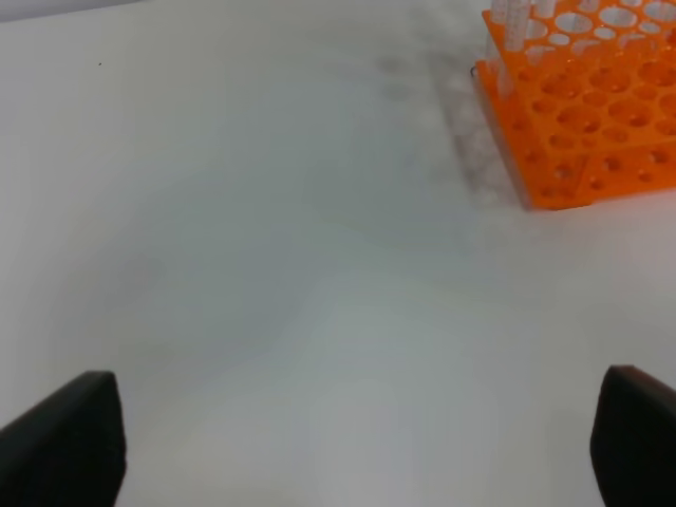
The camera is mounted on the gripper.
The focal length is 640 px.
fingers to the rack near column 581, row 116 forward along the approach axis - 31.4 cm
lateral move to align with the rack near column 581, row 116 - 15.0 cm right
